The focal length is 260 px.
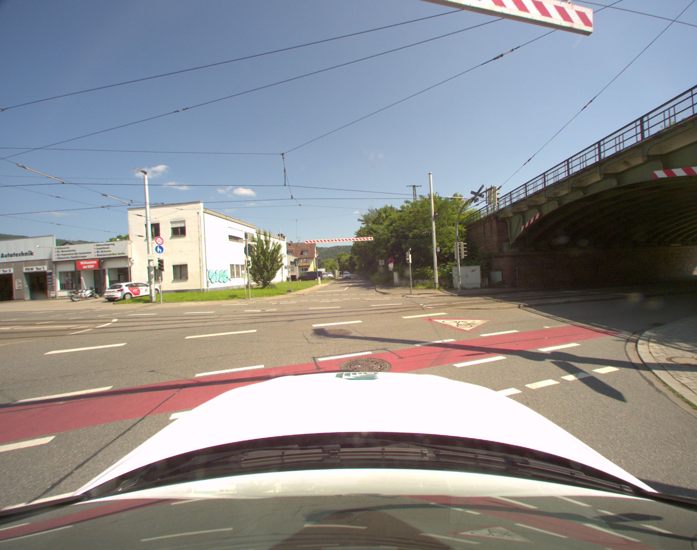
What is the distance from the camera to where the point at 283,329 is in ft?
23.5

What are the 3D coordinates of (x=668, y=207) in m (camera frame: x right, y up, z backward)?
(20.95, 4.31, -17.35)

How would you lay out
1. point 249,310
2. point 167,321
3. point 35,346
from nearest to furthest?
point 35,346, point 167,321, point 249,310

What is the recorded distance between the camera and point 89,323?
35.0ft

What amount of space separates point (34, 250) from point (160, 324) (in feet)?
109

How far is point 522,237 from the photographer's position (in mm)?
20854

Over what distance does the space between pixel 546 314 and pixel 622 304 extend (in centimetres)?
400

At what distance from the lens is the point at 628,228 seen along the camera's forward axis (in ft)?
70.9

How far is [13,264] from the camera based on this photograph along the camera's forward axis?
93.0ft

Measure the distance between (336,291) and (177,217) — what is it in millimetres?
17225

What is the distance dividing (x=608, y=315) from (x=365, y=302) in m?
9.55

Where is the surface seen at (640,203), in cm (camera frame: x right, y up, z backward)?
(1791, 430, -1628)

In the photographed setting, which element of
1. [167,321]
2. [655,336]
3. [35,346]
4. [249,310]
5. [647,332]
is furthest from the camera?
[249,310]

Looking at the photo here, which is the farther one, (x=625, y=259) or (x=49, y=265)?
(x=49, y=265)

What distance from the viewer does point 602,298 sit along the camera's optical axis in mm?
10839

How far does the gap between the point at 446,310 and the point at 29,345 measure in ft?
38.9

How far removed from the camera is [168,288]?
25621 mm

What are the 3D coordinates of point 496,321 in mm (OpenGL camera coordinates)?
(4155, -1363, -7554)

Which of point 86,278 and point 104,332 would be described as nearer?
point 104,332

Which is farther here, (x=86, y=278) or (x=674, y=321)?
(x=86, y=278)

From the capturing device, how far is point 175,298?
20.1 metres

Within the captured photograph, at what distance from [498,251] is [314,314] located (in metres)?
17.2

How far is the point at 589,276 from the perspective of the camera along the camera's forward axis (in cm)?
2165
